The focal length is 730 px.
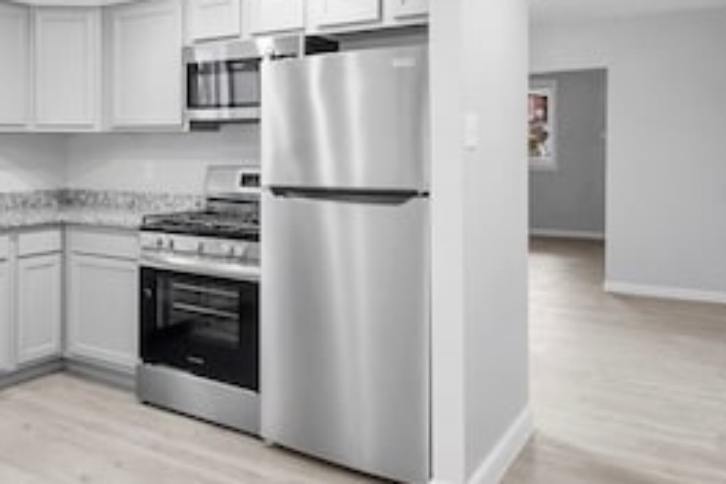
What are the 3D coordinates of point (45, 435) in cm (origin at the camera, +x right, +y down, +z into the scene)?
(-155, 95, 342)

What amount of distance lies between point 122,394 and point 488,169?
238cm

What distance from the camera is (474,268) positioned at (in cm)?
312

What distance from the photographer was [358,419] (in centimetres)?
331

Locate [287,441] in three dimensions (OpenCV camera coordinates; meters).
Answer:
(-0.38, 0.90, 3.49)

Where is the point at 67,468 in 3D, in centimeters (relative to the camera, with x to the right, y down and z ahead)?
(-129, 99, 310)

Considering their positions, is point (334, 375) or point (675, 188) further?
point (675, 188)

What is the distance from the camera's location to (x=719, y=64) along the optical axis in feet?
23.8

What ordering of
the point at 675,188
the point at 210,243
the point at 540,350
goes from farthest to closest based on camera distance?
the point at 675,188 > the point at 540,350 > the point at 210,243

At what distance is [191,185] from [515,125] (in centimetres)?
204

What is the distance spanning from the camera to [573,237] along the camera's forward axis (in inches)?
459

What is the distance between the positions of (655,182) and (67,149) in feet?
17.6

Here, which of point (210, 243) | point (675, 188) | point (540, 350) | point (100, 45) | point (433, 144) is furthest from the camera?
point (675, 188)

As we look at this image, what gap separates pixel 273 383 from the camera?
138 inches

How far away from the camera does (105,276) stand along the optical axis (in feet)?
13.6

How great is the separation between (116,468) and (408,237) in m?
1.60

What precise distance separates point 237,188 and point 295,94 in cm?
122

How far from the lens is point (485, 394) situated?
333cm

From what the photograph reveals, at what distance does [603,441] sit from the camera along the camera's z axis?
4043 millimetres

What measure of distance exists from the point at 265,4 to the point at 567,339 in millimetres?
3454

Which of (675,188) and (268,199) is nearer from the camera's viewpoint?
(268,199)

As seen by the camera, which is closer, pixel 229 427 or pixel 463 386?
pixel 463 386

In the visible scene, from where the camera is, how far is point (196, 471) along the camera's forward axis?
324 centimetres
